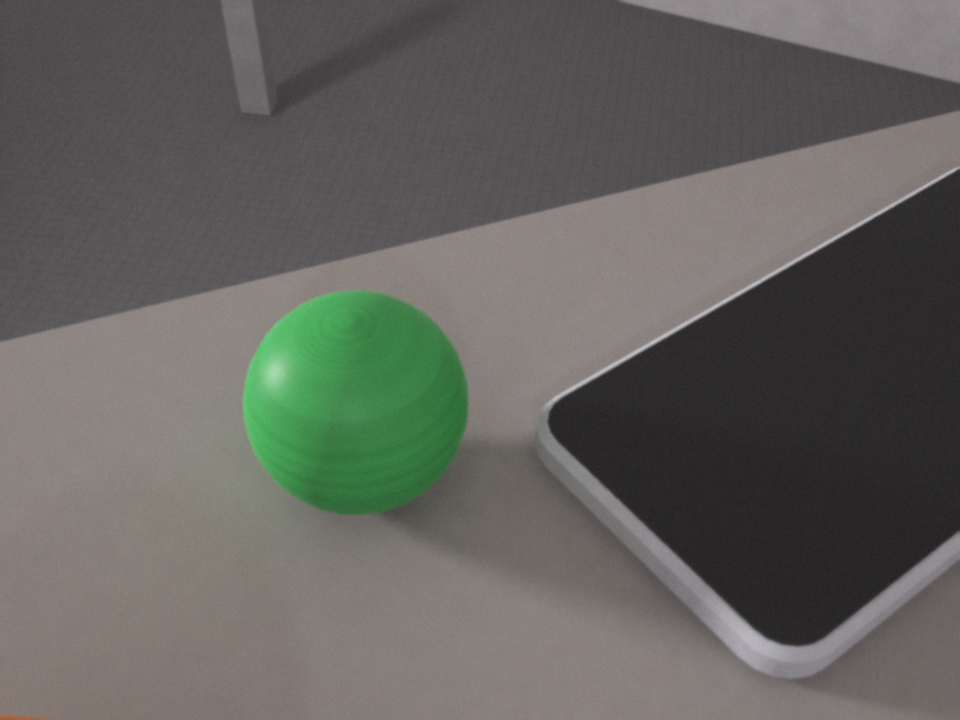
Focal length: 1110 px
Q1. How much distance separates the camera from the spot at (x=559, y=644)? Measure in meters.
A1. approx. 0.187m

Q2. Which object, the spot at (x=757, y=144) or the ball at (x=356, y=402), has more distance to the camera?
A2. the spot at (x=757, y=144)

Q3. Find the distance between the spot at (x=33, y=250) and the camera. Measure in meters.
A3. approx. 1.896m

Q4. What depth does the camera see the spot at (x=422, y=81) at? Measure in meters.
A4. approx. 2.267m

Q5. Quick check: how far is the ball at (x=356, y=402) from the spot at (x=422, y=81)? Measure in meters.
A5. approx. 2.167m

